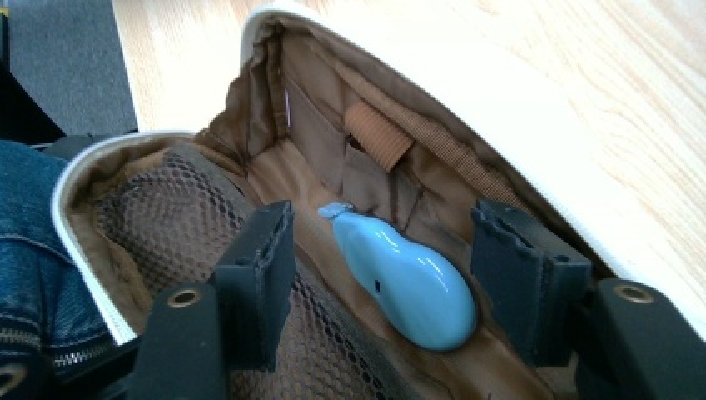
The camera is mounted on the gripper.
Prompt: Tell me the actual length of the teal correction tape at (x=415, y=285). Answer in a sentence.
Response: Tip to tip, the teal correction tape at (x=415, y=285) measures about 9.3 cm.

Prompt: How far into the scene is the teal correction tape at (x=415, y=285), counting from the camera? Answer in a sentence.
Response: The distance between the lens and the teal correction tape at (x=415, y=285) is 15.1 cm.

